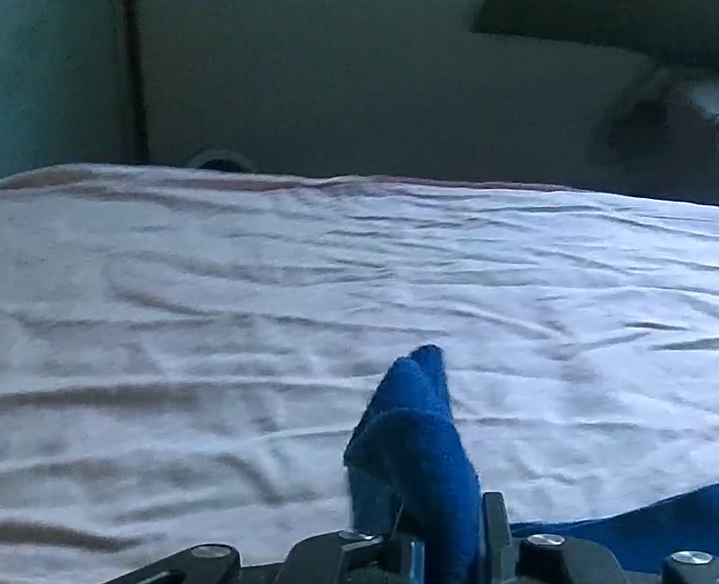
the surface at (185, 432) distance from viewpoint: 33.3 centimeters.
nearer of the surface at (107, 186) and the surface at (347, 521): The surface at (347, 521).
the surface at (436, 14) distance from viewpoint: 120.8 centimeters.
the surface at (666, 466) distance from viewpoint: 31.0 centimeters.
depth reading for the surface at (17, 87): 98.0 centimeters.
